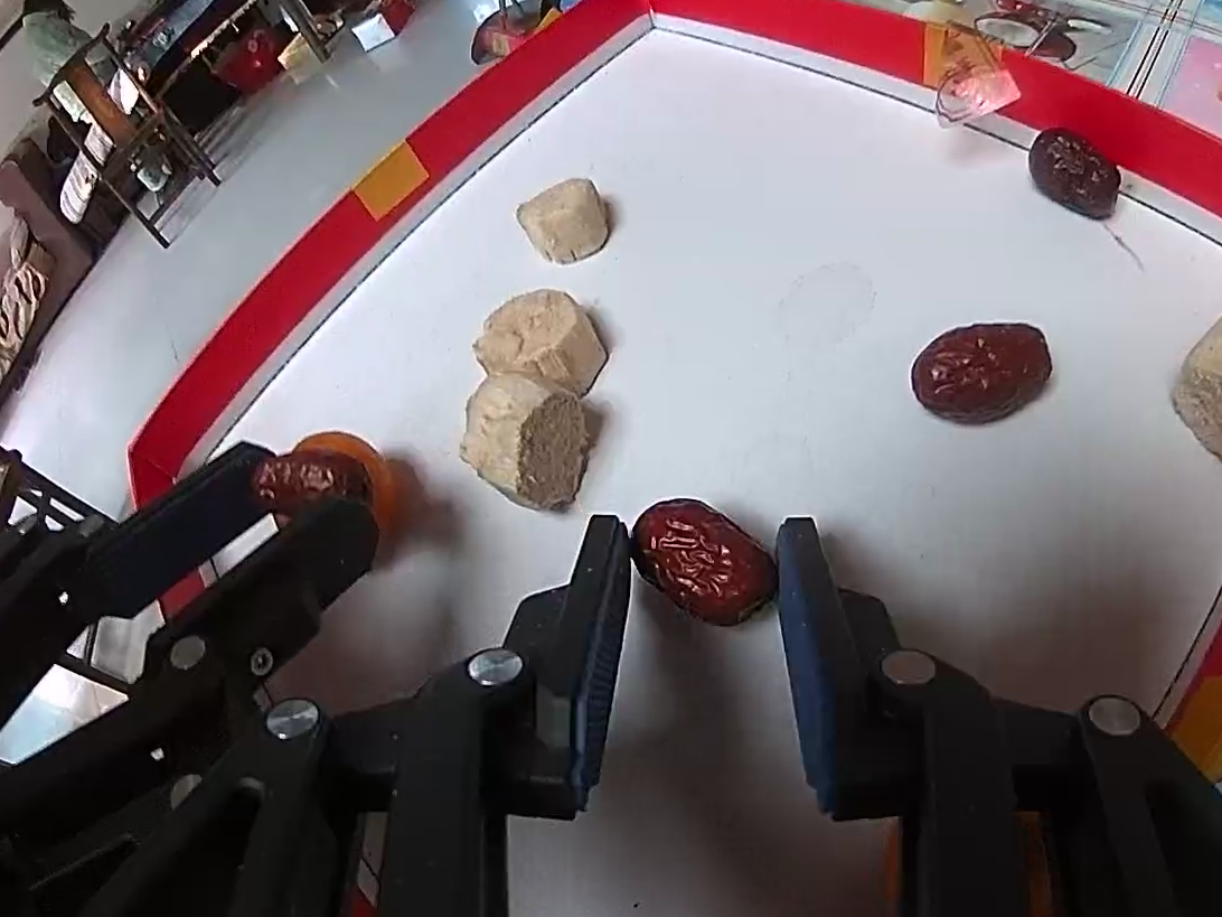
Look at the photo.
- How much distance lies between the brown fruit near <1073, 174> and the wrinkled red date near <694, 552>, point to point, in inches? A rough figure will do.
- ~5 inches
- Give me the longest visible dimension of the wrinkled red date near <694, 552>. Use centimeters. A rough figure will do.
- ~3 centimeters
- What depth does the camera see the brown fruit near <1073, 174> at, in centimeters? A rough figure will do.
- ~15 centimeters
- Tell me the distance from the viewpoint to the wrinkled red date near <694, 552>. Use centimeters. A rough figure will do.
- ~12 centimeters
